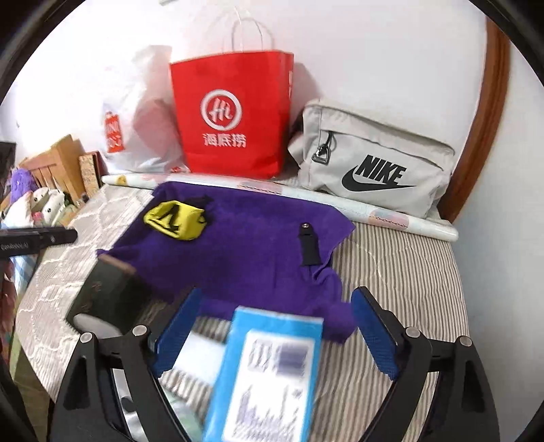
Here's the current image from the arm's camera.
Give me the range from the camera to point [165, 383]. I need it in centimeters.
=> approximately 17.6 centimeters
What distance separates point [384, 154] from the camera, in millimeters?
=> approximately 321 millimeters
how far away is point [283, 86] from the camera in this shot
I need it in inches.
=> approximately 12.5 inches
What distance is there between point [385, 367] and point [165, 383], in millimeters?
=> approximately 247 millimeters
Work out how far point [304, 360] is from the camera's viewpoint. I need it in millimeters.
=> approximately 163 millimeters
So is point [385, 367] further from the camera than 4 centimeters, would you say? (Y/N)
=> Y
